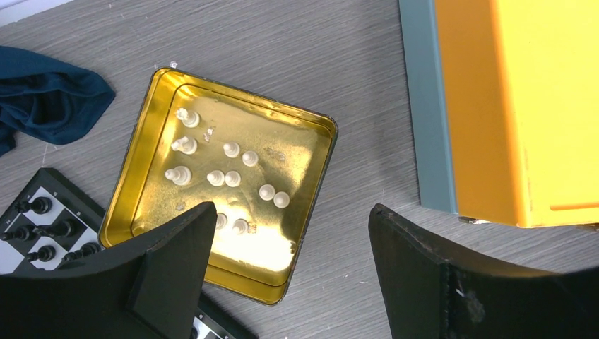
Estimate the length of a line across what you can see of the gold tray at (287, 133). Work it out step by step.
Physical size ≈ 17.8 cm
Edge pixels: (127, 153), (310, 214)
Size in pixels = √((310 − 127)² + (214 − 153)²) = 193 px
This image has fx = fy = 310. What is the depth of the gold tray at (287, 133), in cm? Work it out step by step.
Distance = focal length × physical size ÷ size in pixels = 310 × 17.8 ÷ 193 = 28.6 cm
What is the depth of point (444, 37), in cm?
22.3
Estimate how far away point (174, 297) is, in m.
0.100
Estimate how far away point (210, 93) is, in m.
0.312
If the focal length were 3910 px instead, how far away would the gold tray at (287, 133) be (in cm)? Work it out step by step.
Distance = focal length × physical size ÷ size in pixels = 3910 × 17.8 ÷ 193 = 360.6 cm
